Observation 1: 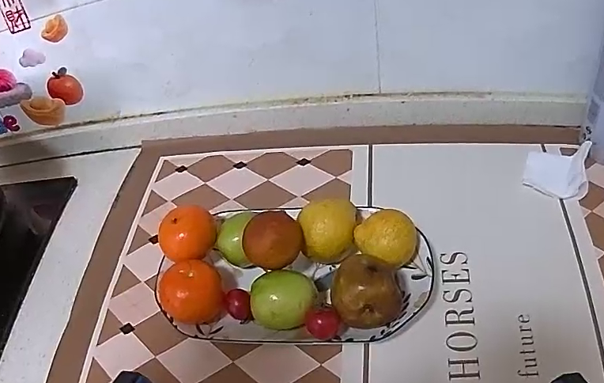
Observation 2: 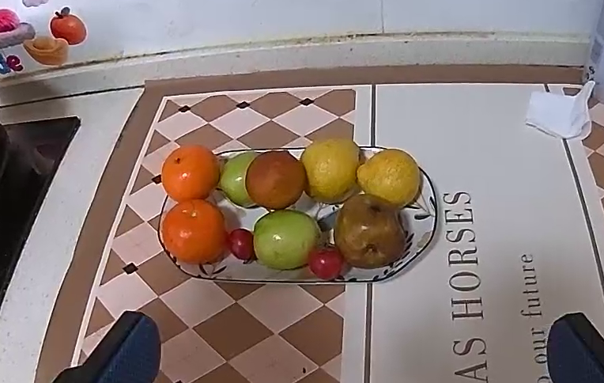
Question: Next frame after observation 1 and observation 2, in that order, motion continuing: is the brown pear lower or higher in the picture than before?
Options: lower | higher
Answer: higher

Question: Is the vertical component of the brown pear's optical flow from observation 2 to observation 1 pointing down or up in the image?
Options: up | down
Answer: down

